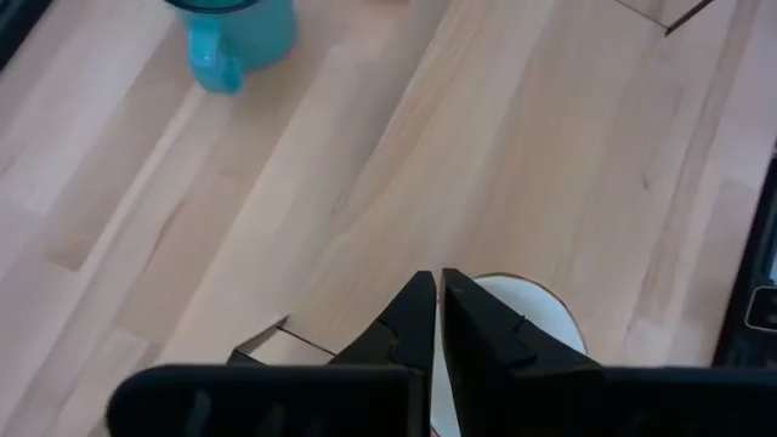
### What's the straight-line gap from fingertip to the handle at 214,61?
~0.277 meters

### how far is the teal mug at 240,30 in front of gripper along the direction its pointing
~0.235 meters

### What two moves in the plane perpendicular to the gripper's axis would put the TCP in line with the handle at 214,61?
0.146 meters left and 0.070 meters up

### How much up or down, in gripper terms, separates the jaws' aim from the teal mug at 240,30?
0.092 meters up

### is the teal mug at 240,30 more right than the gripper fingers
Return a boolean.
false

